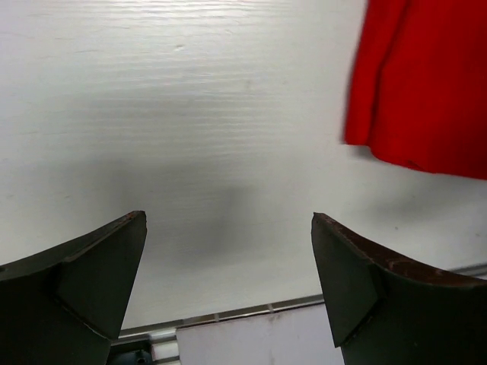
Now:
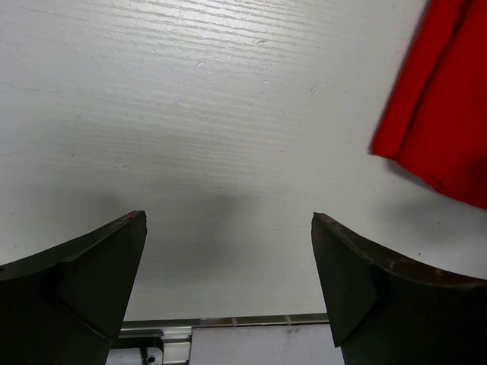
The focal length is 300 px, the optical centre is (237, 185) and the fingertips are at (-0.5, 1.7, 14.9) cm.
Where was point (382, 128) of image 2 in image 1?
[349, 116]
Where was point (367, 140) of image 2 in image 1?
[338, 130]
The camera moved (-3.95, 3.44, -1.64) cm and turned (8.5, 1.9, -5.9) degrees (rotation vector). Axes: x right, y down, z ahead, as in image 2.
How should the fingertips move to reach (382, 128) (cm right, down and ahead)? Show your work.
Match in image 1: (349, 116)
Lens distortion: small
Without the rotation = (349, 116) rotated by (-8.5, -1.9, 5.9) degrees = (340, 173)
Disparity in y = 173 − 128 = 45 px
Pixels from centre = 173 − 185 = -12 px
Depth = (focal length × move down − pixels from centre × move ahead) / disparity = (300 × 3.44 − (-12) × (-1.64)) / 45 = (1032 − 19.68) / 45 = 1012.32 / 45 = 22.5 cm
Right of the camera = (x − centre x) × depth / focal length = (382 − 237) × 22.5 / 300 = 10.9 cm
Down from the camera = (y − centre y) × depth / focal length = (128 − 185) × 22.5 / 300 = -4.3 cm
From the fingertips = (right, down, depth) − fingertips = (10.9, -4.3, 22.5) − (-0.5, 1.7, 14.9) = (11.4, -6.0, 7.6) cm
Between the fingers? no
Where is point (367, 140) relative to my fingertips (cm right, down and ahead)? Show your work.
Match in image 1: (338, 130)
Lens distortion: small
Without the rotation = (338, 130) rotated by (-8.5, -1.9, 5.9) degrees = (328, 185)
Disparity in y = 185 − 140 = 45 px
Pixels from centre = 185 − 185 = 0 px
Depth = (focal length × move down − pixels from centre × move ahead) / disparity = (300 × 3.44 − 0 × (-1.64)) / 45 = (1032 − 0) / 45 = 1032 / 45 = 22.9 cm
Right of the camera = (x − centre x) × depth / focal length = (367 − 237) × 22.9 / 300 = 9.9 cm
Down from the camera = (y − centre y) × depth / focal length = (140 − 185) × 22.9 / 300 = -3.4 cm
From the fingertips = (right, down, depth) − fingertips = (9.9, -3.4, 22.9) − (-0.5, 1.7, 14.9) = (10.4, -5.1, 8.0) cm
Between the fingers? no
